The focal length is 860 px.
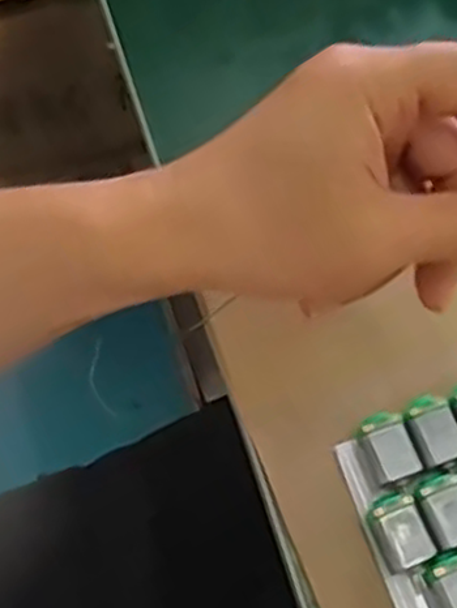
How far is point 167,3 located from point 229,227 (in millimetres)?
228

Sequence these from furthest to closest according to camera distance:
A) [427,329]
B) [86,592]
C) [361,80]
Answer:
1. [86,592]
2. [427,329]
3. [361,80]

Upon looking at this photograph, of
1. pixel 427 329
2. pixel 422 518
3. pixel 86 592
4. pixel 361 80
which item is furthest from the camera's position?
pixel 86 592

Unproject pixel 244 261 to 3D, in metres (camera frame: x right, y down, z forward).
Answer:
(0.006, -0.014, 0.285)

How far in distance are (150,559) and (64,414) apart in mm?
601

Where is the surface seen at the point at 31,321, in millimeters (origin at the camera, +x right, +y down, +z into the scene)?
(-70, 6, 312)

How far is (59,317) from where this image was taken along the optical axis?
1.023ft

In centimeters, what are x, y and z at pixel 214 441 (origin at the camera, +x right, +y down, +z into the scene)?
(-0.9, 9.3, 59.3)

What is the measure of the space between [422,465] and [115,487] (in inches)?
11.78

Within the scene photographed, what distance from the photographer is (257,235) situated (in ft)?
0.92

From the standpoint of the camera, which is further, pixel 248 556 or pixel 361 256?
pixel 248 556

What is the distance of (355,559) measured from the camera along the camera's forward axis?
1.068 feet

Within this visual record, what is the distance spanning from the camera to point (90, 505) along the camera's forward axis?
57.1 cm

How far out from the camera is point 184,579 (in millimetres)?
568

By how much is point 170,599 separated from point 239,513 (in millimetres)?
69

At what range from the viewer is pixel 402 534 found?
315mm

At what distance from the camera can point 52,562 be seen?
1.822ft

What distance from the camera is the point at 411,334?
0.35 m

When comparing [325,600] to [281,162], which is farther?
[325,600]

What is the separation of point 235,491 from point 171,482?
4.3 cm

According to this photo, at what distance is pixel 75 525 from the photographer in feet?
1.85

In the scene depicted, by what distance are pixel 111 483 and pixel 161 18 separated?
30.0 centimetres

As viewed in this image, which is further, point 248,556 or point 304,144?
point 248,556
